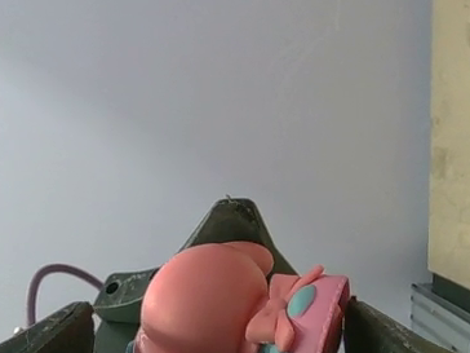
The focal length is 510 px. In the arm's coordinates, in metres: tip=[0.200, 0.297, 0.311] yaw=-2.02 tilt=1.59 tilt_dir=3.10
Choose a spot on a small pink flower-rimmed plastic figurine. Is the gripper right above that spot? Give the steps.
Small pink flower-rimmed plastic figurine: pixel (220, 326)
Going straight down, the gripper lands: right of the image
Error right in the image ~ -0.022 m
Error up in the image ~ 0.007 m
Image right, in the arm's axes = (cos(yaw), sin(yaw)) = (cos(-2.02), sin(-2.02)) = (-0.434, -0.901)
Image up, in the arm's axes = (-sin(yaw), cos(yaw)) = (0.901, -0.434)
Move = error right * image right + error up * image up = -0.022 * (-0.434, -0.901) + 0.007 * (0.901, -0.434) = (0.016, 0.017) m
Target = tip + move = (0.200, 0.297) + (0.016, 0.017) = (0.216, 0.314) m
Distance to move = sqrt(0.016**2 + 0.017**2) = 0.023 m
Lined up (within 0.02 m)? 0.023 >= 0.02, so no
